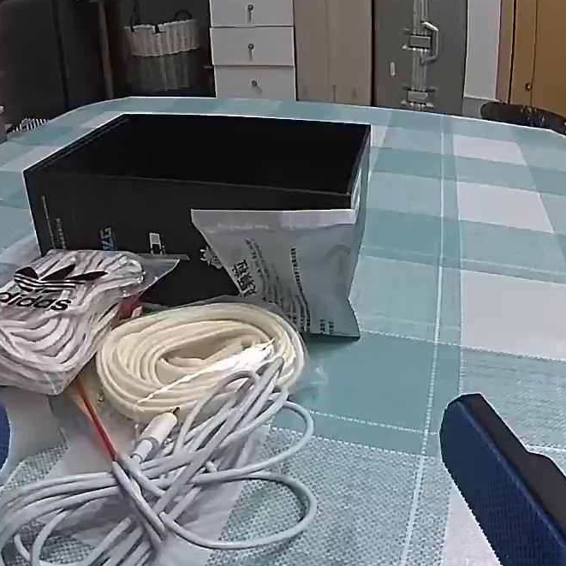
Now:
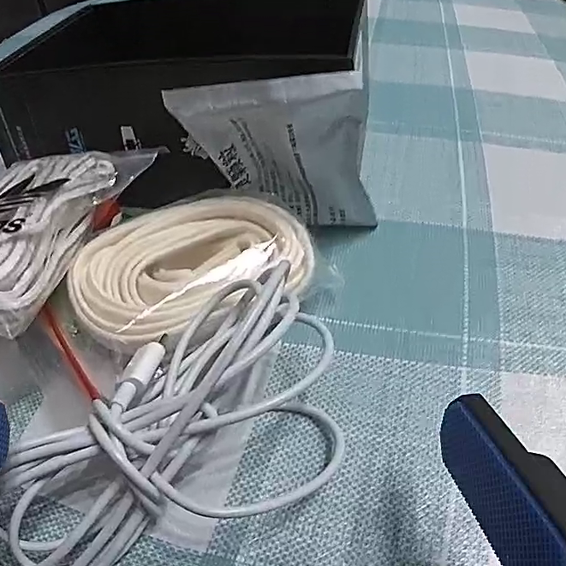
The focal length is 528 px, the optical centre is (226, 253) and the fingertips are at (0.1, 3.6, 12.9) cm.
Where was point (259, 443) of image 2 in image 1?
[247, 503]
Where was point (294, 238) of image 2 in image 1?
[288, 342]
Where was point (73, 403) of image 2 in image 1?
[93, 457]
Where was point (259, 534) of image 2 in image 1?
out of view
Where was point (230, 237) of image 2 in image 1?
[236, 336]
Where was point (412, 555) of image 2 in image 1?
out of view
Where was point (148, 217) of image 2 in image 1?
[168, 313]
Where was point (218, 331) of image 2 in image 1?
[221, 410]
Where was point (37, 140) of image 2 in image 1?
[74, 233]
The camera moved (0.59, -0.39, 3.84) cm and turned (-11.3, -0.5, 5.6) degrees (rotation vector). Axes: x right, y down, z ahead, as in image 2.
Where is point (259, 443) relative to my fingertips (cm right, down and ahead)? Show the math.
Same point in image 1: (247, 503)
Lens distortion: too large to triangulate
Depth ≈ 15.1 cm
Right of the camera ≈ 1.0 cm
Down from the camera ≈ 5.7 cm
Offset = (right, down, depth) - fingertips = (1.0, 5.7, 15.1) - (0.1, 3.6, 12.9) = (0.9, 2.1, 2.2) cm
Between the fingers? no
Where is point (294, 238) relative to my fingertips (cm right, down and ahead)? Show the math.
Same point in image 1: (288, 342)
Lens distortion: small
Without the rotation = (288, 342) rotated by (11.3, 0.5, -5.6) degrees = (295, 231)
Parallax in y = 231 - 238 = -7 px, too small to triangulate
Depth ≈ 18.3 cm
Right of the camera = (x - centre x) * depth / focal length = (294 - 226) * 18.3 / 528 = 2.4 cm
Down from the camera = (y - centre y) * depth / focal length = (238 - 253) * 18.3 / 528 = -0.5 cm
Offset = (right, down, depth) - fingertips = (2.4, -0.5, 18.3) - (0.1, 3.6, 12.9) = (2.3, -4.1, 5.4) cm
Between the fingers? no
